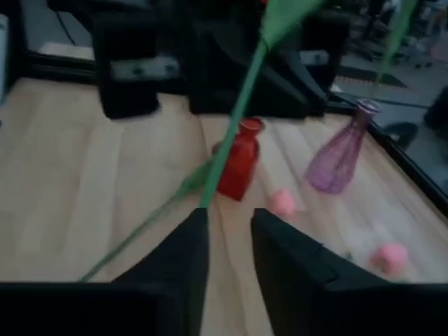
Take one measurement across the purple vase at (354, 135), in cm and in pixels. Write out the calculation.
Real size ≈ 14.9 cm
Edges: (317, 189), (377, 104)
Size in the image = √((377 - 317)² + (189 - 104)²) = 104 px
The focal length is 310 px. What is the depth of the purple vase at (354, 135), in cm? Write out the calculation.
Distance = focal length · real size / size in the image = 310 · 14.9 / 104 = 44.4 cm
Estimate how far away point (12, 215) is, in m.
0.340
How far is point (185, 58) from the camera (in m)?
0.178
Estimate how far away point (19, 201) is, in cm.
35.4
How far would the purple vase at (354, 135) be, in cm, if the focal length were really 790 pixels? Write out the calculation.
Distance = focal length · real size / size in the image = 790 · 14.9 / 104 = 113.2 cm
